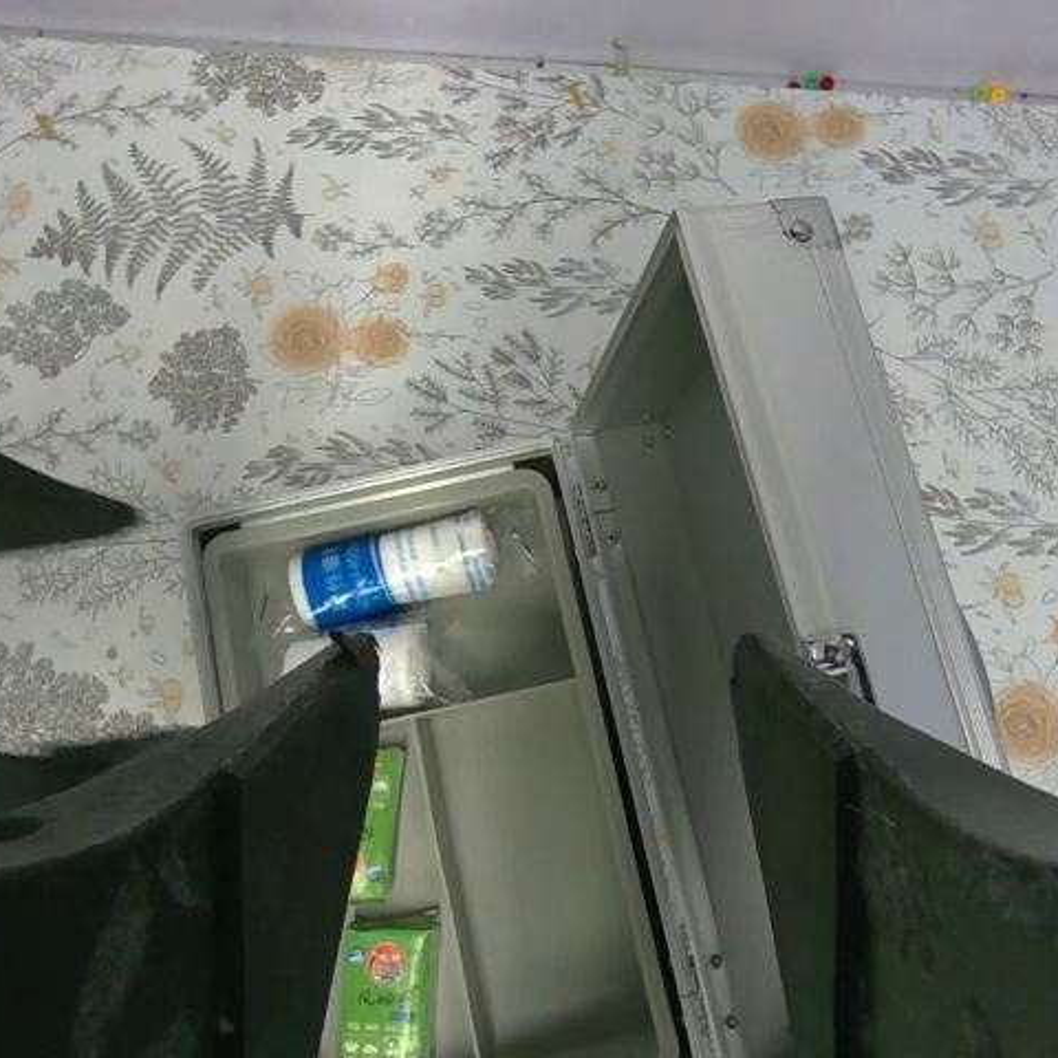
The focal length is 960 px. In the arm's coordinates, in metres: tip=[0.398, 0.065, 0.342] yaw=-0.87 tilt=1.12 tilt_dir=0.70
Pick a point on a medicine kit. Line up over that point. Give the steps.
Medicine kit: pixel (580, 556)
Where the gripper would land: (569, 731)
Offset right in the picture ≈ 0.004 m
Offset up in the picture ≈ 0.066 m
Picture right, in the arm's axes = (cos(yaw), sin(yaw)) = (cos(-0.87), sin(-0.87)) = (0.645, -0.764)
Picture up, in the arm's axes = (-sin(yaw), cos(yaw)) = (0.764, 0.645)
Move = offset right × picture right + offset up × picture up = 0.004 × (0.645, -0.764) + 0.066 × (0.764, 0.645) = (0.053, 0.040) m
Goal = tip + move = (0.398, 0.065) + (0.053, 0.040) = (0.451, 0.105) m
Length of the move = √(0.053² + 0.040²) = 0.066 m
Lined up before the move (within 0.02 m)? 0.066 ≥ 0.02, so no
